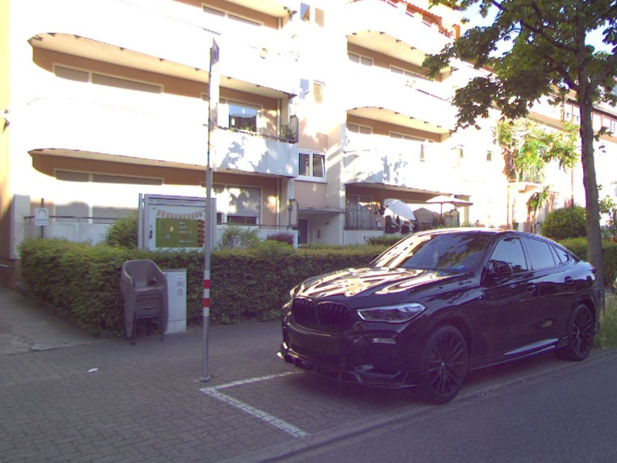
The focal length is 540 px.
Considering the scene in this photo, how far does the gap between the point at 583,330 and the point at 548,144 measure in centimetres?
2424

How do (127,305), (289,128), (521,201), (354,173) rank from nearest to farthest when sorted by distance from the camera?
(127,305) → (289,128) → (354,173) → (521,201)

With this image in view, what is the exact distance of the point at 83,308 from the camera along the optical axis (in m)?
8.85

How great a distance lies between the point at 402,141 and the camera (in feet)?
76.5

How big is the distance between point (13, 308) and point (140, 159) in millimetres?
5922

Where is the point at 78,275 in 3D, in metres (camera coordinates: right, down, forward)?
(-3.80, 0.70, 9.04)

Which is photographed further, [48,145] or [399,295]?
[48,145]

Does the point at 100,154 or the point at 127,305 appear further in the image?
the point at 100,154

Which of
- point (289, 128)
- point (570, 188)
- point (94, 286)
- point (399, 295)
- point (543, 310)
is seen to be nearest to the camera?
point (399, 295)

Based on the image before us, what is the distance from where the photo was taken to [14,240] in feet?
44.6

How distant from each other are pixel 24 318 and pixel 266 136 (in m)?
10.8

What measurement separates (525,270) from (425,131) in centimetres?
1869

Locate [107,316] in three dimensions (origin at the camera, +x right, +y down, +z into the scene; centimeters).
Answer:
(-308, 126, 838)

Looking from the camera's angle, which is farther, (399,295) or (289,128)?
(289,128)

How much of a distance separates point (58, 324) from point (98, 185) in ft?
22.5

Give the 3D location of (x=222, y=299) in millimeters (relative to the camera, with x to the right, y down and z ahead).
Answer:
(-1488, 1142, 9450)

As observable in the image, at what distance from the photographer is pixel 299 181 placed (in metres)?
20.0

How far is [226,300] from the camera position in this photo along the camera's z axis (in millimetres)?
9475

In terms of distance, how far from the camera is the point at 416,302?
193 inches

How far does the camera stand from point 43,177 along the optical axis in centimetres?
1443

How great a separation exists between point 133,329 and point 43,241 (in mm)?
3995

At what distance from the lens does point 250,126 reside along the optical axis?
2072cm

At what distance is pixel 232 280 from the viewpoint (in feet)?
31.2
